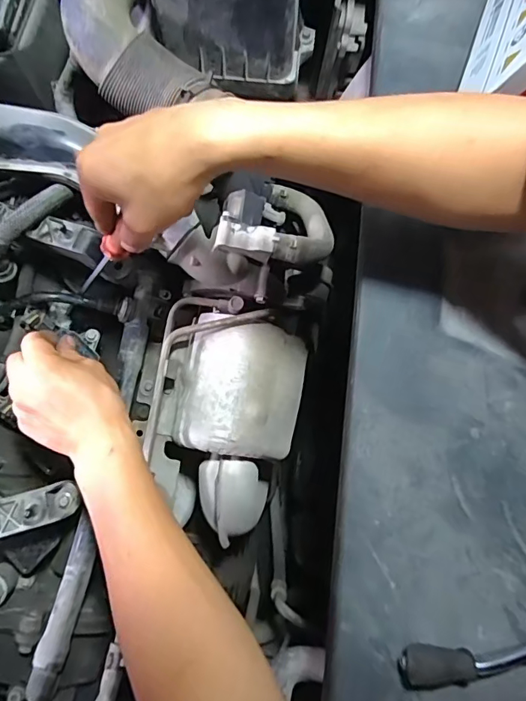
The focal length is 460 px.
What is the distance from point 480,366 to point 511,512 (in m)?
0.103

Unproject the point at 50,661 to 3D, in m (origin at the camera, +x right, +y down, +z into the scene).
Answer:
(-0.174, 0.246, 0.390)

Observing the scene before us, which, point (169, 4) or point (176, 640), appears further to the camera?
point (169, 4)

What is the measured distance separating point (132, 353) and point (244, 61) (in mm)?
343

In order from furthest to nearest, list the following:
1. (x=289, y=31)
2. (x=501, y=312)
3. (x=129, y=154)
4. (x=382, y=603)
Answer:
1. (x=289, y=31)
2. (x=501, y=312)
3. (x=382, y=603)
4. (x=129, y=154)

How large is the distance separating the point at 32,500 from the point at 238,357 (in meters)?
0.221

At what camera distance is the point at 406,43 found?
0.429 meters

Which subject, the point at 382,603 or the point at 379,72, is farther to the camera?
the point at 379,72

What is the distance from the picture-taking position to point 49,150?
40.4 centimetres

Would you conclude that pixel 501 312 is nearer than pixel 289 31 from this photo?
Yes

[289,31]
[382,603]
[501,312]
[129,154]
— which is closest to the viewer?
[129,154]

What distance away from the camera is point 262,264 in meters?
0.486

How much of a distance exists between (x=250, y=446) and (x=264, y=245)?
0.201 metres

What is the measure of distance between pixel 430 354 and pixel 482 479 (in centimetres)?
9.5

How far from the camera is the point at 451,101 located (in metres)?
0.261

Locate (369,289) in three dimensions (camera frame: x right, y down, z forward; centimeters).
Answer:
(8.3, -5.2, 37.5)

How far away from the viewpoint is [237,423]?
46.4cm

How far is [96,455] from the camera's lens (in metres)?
0.350

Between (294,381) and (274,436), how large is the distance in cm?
6.5

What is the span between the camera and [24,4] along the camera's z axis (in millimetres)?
448

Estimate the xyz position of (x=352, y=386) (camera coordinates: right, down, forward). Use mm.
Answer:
(66, 24, 364)

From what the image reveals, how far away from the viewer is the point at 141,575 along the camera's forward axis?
290mm

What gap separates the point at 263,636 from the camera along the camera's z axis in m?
0.783
